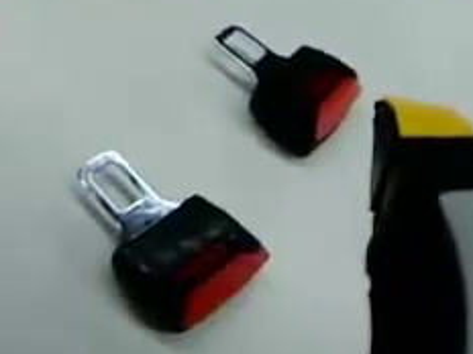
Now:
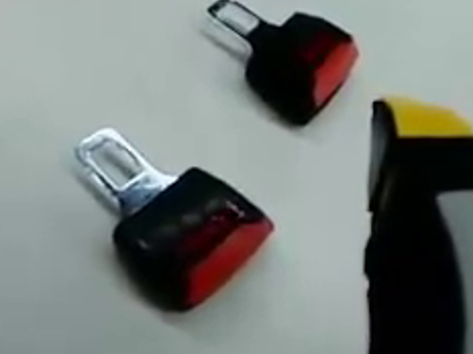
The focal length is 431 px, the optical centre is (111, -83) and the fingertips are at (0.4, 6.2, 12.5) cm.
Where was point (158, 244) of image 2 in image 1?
[158, 268]
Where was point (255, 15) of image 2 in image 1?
[263, 45]
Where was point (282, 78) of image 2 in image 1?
[286, 110]
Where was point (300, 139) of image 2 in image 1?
[300, 171]
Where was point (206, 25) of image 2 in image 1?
[214, 52]
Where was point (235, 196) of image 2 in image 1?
[234, 225]
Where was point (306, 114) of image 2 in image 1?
[307, 147]
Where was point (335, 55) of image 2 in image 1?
[339, 91]
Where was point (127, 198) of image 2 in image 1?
[128, 221]
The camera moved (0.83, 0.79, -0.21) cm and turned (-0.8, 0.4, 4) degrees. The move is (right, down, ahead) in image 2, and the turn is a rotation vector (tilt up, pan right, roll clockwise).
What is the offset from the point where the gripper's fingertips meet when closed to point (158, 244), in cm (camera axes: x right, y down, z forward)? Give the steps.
In image 1: (158, 268)
Lens distortion: too large to triangulate
Depth by eye: about 12.0 cm
Right of the camera: about 1.7 cm
Down from the camera: about 11.7 cm
From the fingertips = (right, down, depth) - fingertips = (1.7, 11.7, 12.0) - (0.4, 6.2, 12.5) = (1.3, 5.5, -0.5) cm
If I closed now, would that point be between the fingertips? no
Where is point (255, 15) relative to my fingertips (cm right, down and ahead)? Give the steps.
In image 1: (263, 45)
Lens distortion: too large to triangulate
Depth by eye: about 23.5 cm
Right of the camera: about 8.4 cm
Down from the camera: about 5.7 cm
From the fingertips = (right, down, depth) - fingertips = (8.4, 5.7, 23.5) - (0.4, 6.2, 12.5) = (8.0, -0.5, 11.0) cm
If I closed now, would that point be between the fingertips? no
